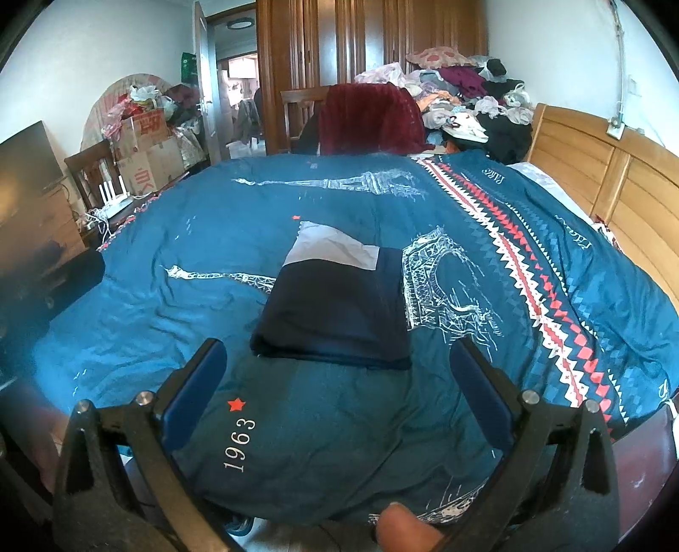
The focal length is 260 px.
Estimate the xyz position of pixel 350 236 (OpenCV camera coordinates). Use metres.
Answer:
(0.036, -0.102, 0.686)

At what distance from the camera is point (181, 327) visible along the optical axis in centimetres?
45.0

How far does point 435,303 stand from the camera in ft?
1.62

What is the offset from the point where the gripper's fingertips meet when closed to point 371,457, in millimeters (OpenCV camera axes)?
(44, 205, 154)

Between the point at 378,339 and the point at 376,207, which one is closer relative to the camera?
the point at 378,339

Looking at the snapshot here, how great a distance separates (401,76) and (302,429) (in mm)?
2009

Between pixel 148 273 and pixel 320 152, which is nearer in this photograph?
pixel 148 273

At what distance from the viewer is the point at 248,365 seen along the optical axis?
0.41 metres

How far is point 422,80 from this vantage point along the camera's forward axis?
1359 millimetres

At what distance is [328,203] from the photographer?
2.713 feet

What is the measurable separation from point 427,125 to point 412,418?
1674 mm

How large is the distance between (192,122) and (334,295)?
90.78 inches

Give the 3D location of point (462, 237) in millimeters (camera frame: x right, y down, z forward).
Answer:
(340, -102, 647)

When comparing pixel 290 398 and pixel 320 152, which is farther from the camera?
pixel 320 152

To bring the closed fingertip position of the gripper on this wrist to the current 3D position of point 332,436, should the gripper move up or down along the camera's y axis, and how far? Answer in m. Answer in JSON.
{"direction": "down", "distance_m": 0.186}

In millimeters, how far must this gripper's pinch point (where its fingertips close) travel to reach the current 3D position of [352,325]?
310

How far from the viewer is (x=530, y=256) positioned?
1.829ft

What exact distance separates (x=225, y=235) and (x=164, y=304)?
0.934ft

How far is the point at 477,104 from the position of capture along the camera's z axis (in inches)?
46.78

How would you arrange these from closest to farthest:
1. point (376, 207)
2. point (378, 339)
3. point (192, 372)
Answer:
point (192, 372) → point (378, 339) → point (376, 207)

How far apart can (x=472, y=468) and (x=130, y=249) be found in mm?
981

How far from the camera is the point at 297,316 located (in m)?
0.45

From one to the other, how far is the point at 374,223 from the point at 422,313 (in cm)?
33.9

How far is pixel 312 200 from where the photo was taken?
846mm

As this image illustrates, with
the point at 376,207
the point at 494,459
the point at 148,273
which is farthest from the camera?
the point at 376,207

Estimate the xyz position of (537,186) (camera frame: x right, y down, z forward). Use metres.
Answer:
(0.818, -0.361, 0.785)

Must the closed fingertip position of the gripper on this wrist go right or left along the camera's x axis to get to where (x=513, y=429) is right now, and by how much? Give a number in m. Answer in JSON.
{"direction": "right", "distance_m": 0.053}
